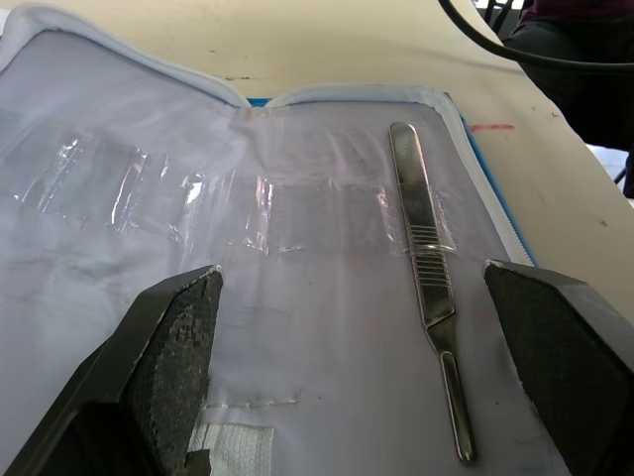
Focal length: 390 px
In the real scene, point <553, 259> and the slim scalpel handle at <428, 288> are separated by 39 mm, point to point.
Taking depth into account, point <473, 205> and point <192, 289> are 86 mm apart.
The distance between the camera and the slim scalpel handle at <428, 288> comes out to 100 mm.
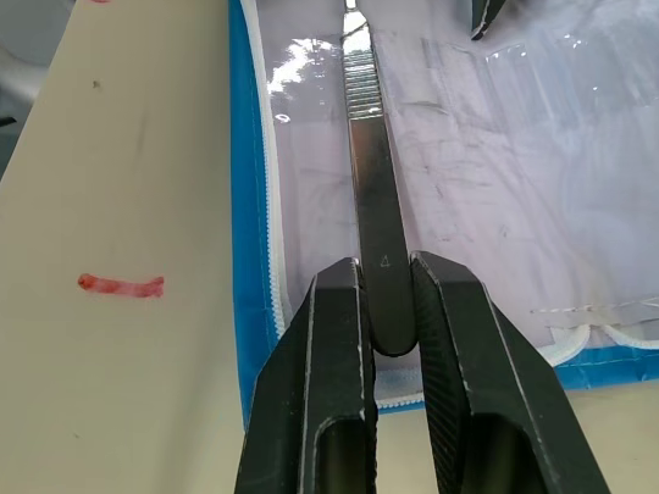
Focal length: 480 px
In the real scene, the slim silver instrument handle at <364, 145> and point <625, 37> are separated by 89 mm, point to point.
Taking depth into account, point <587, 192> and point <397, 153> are 51 mm apart.
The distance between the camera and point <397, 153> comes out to 120 mm.
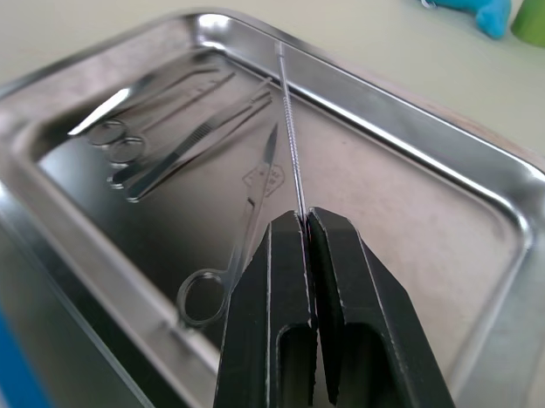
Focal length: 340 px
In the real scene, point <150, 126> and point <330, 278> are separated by 181 mm, point to point.
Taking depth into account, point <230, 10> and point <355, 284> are 258 mm apart.
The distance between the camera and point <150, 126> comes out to 212 mm.
